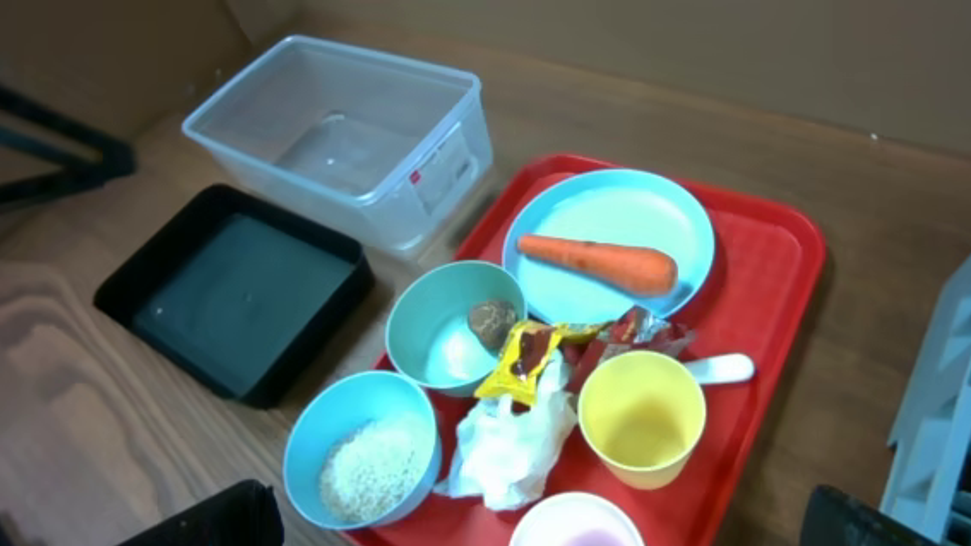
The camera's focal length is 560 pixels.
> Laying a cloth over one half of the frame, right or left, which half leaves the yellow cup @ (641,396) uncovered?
left
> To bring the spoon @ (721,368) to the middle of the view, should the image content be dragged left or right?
left
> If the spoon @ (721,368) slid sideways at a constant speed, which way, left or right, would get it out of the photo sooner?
right
